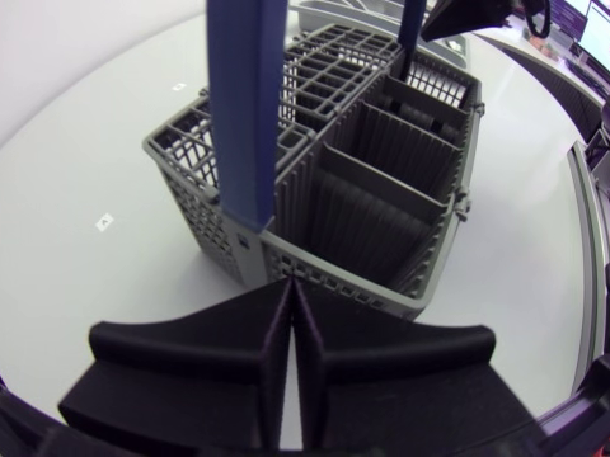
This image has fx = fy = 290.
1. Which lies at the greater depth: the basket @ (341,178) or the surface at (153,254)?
the surface at (153,254)
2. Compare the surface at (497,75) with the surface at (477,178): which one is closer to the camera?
the surface at (477,178)
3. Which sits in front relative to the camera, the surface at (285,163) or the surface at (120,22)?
the surface at (285,163)
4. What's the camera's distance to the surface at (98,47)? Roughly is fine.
approximately 38 cm
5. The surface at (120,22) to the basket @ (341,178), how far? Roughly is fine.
approximately 60 cm
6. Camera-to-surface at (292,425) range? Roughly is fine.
approximately 16 cm
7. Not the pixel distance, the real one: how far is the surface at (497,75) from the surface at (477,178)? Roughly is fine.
approximately 42 cm
